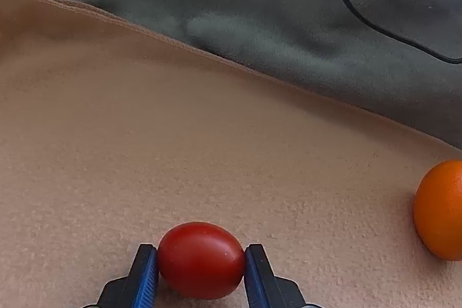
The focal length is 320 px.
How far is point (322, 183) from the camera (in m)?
0.191
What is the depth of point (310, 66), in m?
0.224
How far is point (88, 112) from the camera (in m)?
0.176
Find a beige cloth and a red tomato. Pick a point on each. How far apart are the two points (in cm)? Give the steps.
Beige cloth: pixel (25, 148), depth ≈ 14.8 cm
Red tomato: pixel (200, 260), depth ≈ 10.8 cm
Offset in the image plane ≈ 10.1 cm
Depth offset = 14.8 - 10.8 = 4.0 cm
Total distance = √(offset in the image plane² + depth offset²) = √(10.1² + 4.0²) = 10.9 cm
